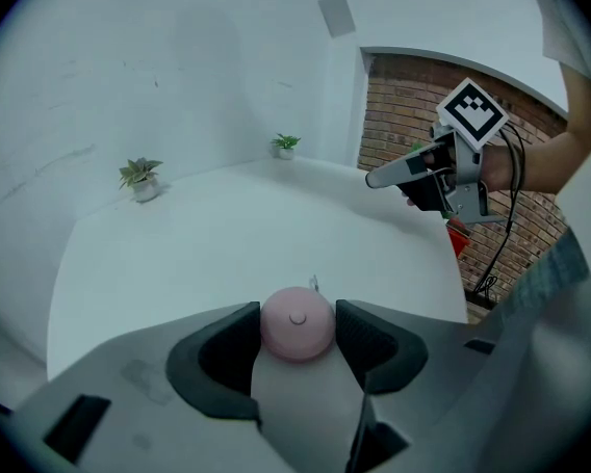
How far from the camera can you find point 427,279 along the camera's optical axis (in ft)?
0.48

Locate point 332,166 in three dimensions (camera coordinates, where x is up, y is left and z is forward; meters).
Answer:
(0.253, -0.135, 0.533)

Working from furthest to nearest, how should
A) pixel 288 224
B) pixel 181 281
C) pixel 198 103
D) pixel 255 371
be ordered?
pixel 198 103 > pixel 288 224 > pixel 181 281 > pixel 255 371

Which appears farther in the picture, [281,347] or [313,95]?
[313,95]

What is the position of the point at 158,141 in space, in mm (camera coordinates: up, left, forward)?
(225, 332, 270)

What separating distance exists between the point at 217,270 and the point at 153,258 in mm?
86

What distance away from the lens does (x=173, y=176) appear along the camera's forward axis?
33.8 centimetres

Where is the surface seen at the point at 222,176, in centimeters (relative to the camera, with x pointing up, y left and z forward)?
(15.8, 19.4, 37.5)

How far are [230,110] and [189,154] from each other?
0.605 feet

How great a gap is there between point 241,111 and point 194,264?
0.50m

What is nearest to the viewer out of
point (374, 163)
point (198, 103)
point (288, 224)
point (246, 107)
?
point (288, 224)

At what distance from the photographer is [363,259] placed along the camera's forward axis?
0.17m

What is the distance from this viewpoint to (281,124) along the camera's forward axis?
0.55 m

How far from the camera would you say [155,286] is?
11.6 centimetres

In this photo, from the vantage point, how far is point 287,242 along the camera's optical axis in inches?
7.23

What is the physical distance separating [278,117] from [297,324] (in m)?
0.68

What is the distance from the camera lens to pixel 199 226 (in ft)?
0.65

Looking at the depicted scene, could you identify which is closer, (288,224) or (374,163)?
(288,224)

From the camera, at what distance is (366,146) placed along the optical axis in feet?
2.88

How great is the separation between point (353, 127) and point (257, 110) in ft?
1.98

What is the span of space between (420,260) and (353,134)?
912 mm

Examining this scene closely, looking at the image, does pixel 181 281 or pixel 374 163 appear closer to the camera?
pixel 181 281

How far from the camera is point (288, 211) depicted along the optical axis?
244mm
